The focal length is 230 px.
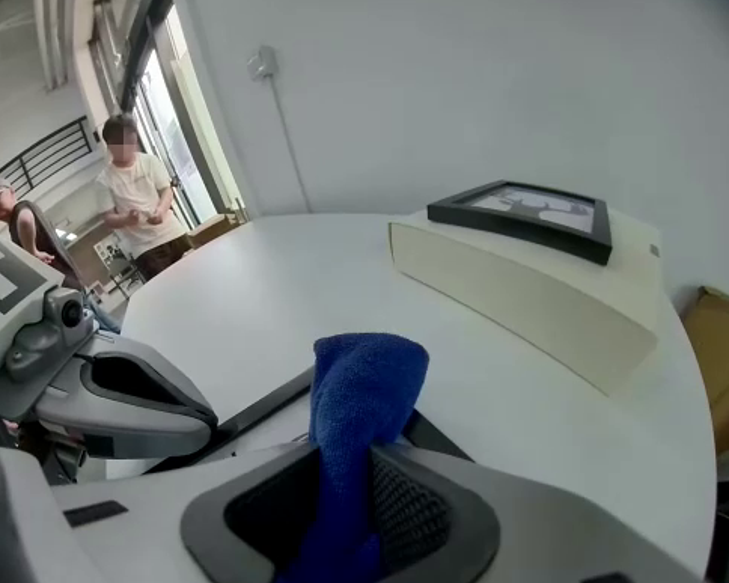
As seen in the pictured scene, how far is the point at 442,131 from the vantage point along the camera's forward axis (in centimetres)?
42.2

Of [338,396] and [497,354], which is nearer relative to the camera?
[338,396]

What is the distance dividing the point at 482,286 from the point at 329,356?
132 mm

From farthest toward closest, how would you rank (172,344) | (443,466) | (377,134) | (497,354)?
1. (377,134)
2. (172,344)
3. (497,354)
4. (443,466)

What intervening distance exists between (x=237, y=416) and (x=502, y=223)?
24.6 cm

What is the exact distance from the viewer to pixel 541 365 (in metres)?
0.135

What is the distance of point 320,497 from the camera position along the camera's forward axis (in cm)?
7.6

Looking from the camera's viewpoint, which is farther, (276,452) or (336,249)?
(336,249)

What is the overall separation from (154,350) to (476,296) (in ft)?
0.837

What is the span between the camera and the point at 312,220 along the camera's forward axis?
59.7 centimetres

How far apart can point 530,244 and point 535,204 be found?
0.332ft

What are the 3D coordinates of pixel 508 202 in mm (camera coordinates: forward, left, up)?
(221, -152, 97)

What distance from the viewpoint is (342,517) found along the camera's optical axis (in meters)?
0.072

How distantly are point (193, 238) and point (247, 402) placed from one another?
984 mm

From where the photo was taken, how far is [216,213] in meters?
1.717

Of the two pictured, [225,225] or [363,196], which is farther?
[225,225]

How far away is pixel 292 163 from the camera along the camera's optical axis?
2.244 ft

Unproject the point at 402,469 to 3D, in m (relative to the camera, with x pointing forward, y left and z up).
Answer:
(0.064, -0.014, -0.060)

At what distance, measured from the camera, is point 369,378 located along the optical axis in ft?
0.348

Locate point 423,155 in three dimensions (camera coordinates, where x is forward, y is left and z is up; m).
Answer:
(0.470, -0.131, 0.297)

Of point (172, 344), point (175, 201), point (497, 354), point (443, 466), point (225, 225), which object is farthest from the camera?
point (175, 201)

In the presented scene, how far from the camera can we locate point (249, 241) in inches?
22.52

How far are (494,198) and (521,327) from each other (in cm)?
15.7
